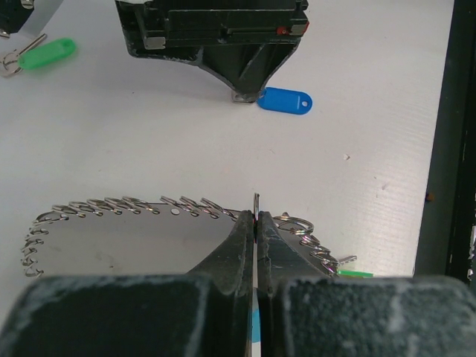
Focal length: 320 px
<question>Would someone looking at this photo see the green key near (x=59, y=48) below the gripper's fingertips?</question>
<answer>no</answer>
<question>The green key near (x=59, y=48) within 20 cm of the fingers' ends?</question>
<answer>no</answer>
